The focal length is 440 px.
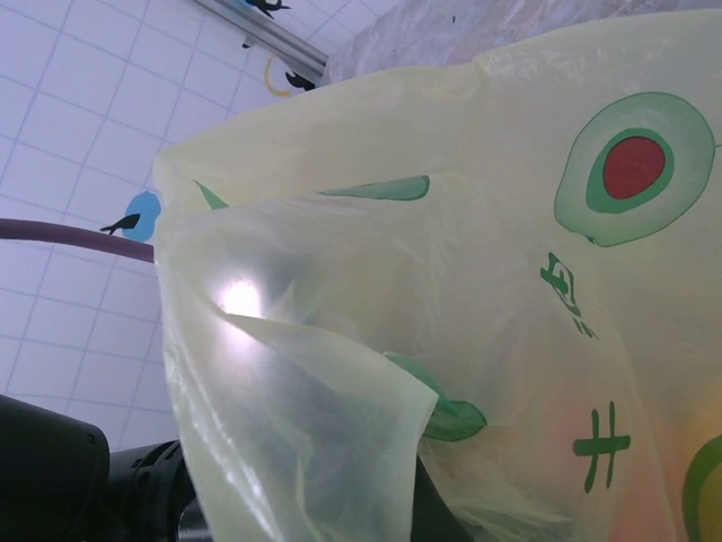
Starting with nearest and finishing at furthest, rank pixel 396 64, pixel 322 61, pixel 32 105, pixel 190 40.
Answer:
pixel 396 64 → pixel 32 105 → pixel 190 40 → pixel 322 61

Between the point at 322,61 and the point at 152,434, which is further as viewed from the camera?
the point at 322,61

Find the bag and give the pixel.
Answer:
(451, 282)

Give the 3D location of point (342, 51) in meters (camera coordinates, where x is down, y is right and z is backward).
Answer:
(-0.363, -0.038, -0.725)

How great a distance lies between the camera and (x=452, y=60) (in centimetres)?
43.9

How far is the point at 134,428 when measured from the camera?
71.9 cm

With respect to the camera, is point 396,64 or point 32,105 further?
point 32,105

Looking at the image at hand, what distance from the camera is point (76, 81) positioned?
0.642 metres

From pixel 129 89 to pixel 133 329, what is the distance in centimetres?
37.5

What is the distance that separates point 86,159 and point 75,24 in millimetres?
193

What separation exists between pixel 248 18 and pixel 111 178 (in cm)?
34.9

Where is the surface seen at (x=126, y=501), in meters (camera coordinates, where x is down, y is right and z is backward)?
(0.084, -0.087, -0.159)

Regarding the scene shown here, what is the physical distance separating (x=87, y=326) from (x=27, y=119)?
12.20 inches

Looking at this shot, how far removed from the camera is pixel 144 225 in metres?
0.704

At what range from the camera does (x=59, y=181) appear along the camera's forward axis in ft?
2.105

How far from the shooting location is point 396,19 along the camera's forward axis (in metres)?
0.584

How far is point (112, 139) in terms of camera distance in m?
0.671

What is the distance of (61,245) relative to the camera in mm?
649
